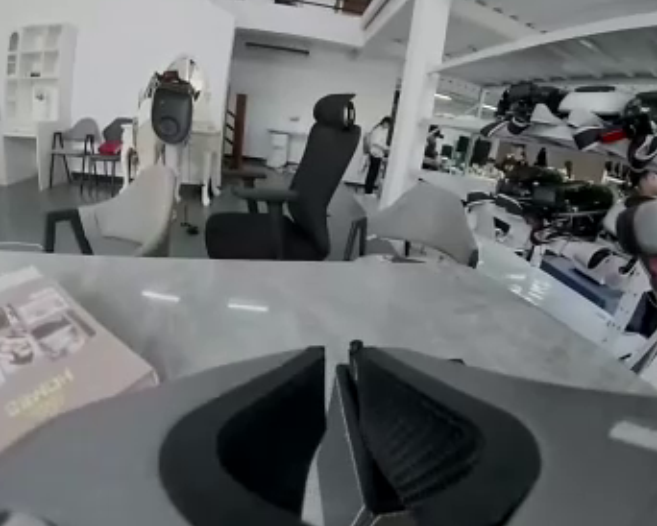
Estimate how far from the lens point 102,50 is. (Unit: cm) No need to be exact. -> I'd estimate 233 centimeters.
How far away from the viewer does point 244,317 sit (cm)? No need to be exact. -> Depth: 39 centimeters.
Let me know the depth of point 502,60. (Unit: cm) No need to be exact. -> It's roughly 130 centimeters from the lens.
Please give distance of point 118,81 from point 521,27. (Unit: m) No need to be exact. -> 4.90 meters
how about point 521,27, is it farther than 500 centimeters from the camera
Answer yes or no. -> no
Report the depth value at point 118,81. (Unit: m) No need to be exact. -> 2.55 meters, roughly.
